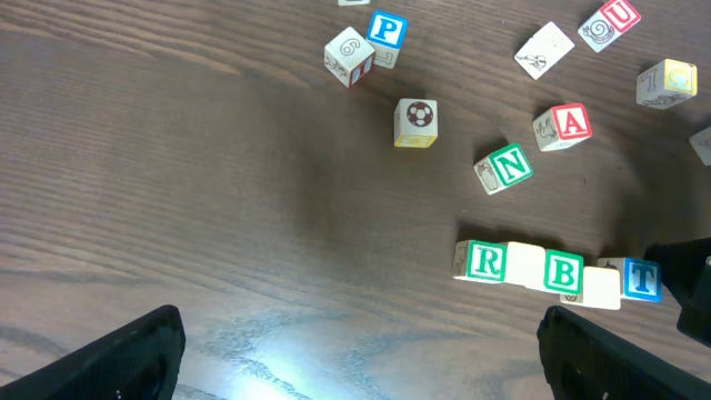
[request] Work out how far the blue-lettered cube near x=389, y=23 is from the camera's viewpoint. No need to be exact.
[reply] ~30 cm
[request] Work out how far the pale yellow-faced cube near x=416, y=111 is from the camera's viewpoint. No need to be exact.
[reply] ~28 cm
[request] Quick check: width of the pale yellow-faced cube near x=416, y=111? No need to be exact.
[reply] ~3 cm
